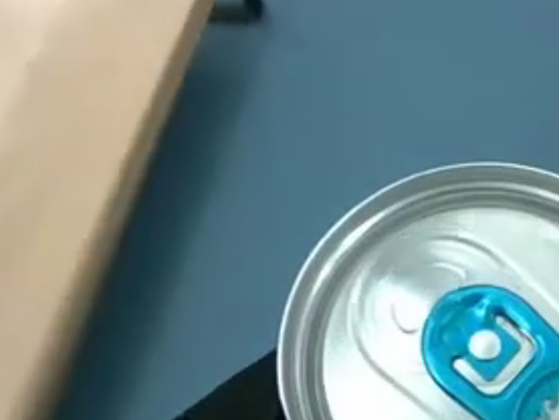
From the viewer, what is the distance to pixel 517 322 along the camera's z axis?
0.076 meters

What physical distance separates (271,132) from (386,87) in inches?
2.36

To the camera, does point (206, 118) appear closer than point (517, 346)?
No

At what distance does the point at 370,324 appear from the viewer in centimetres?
8.2

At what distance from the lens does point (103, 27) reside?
1.114 ft

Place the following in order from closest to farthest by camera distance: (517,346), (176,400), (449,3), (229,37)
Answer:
(517,346)
(176,400)
(449,3)
(229,37)

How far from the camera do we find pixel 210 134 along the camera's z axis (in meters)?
0.342

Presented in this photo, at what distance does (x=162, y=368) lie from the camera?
0.293 m

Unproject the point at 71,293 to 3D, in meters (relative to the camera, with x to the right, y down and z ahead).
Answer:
(-0.079, 0.033, 0.276)

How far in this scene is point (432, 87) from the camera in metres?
0.305

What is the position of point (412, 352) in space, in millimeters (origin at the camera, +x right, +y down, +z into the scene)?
(17, 18, 79)

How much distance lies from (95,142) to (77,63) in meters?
0.050

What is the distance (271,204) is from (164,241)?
2.11 inches

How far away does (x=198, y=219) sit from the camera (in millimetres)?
322

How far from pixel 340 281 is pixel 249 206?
23.1cm

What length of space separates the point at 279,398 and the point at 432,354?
20 mm

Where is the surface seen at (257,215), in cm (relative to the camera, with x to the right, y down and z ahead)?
(-0.9, 0.3, 31.1)

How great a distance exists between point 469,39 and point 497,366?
0.264m

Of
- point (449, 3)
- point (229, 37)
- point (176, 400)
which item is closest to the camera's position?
point (176, 400)

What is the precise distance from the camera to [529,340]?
74 mm

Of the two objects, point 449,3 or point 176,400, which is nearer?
point 176,400

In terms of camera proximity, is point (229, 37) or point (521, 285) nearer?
point (521, 285)

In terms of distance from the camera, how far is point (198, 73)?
364mm
